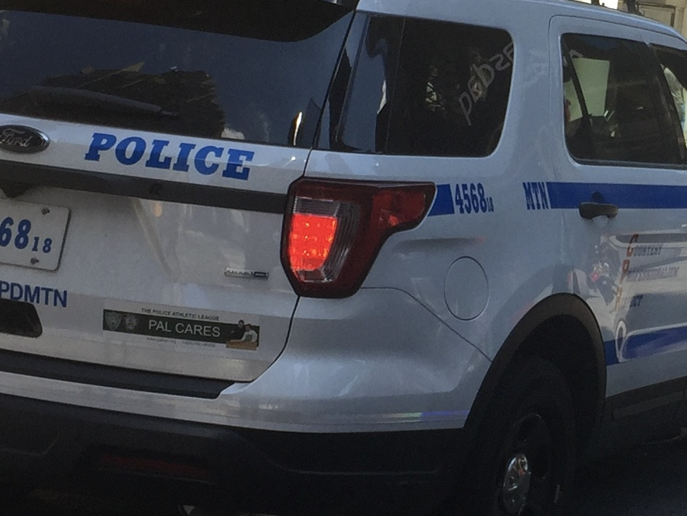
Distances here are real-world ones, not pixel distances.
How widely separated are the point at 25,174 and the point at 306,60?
763mm

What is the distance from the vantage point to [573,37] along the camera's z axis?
5.99 metres

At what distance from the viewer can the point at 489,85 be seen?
542cm

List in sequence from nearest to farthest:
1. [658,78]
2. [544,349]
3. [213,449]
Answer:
[213,449] < [544,349] < [658,78]

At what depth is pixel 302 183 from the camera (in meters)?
4.74

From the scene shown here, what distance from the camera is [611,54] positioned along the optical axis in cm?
629

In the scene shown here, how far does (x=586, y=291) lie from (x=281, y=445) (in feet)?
4.64

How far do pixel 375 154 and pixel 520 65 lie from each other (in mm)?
886

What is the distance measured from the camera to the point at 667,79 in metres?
6.81

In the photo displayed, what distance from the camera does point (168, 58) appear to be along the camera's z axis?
498 cm

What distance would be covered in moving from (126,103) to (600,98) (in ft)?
5.99

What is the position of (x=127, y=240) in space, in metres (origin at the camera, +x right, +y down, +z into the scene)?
(-0.54, -0.04, 4.84)

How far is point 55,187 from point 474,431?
4.24 ft

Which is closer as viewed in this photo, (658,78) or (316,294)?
(316,294)

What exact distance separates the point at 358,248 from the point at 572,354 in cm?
128

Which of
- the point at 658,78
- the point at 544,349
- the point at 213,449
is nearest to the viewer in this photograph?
the point at 213,449

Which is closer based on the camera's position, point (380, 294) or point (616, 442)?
point (380, 294)

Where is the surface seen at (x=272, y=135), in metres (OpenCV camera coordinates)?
(-0.18, -0.30, 4.79)

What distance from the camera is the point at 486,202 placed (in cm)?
520

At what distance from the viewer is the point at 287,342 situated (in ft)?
15.6

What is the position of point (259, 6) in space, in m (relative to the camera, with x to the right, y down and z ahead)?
(-0.22, -0.65, 4.96)

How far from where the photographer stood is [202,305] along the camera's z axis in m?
4.75
